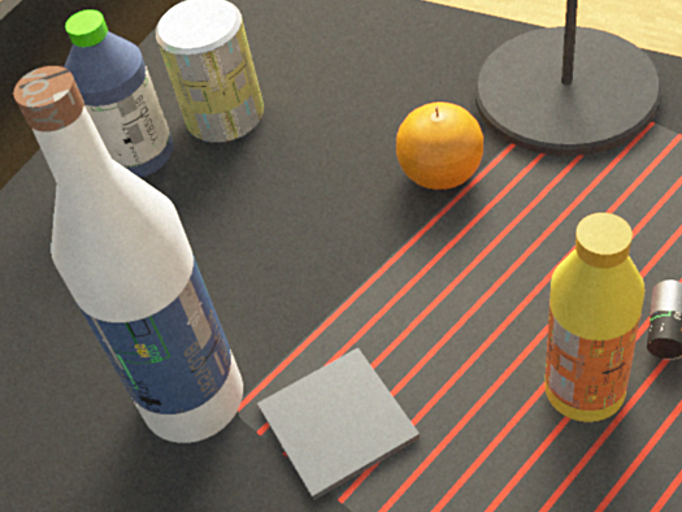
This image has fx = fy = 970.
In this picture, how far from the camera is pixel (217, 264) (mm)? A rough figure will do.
784 mm
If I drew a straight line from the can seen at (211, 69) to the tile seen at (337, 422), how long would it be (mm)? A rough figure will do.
320 mm
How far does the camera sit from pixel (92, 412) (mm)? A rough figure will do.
711 mm
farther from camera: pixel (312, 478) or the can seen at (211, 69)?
The can seen at (211, 69)
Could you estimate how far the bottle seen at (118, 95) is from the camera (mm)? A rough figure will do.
788 mm
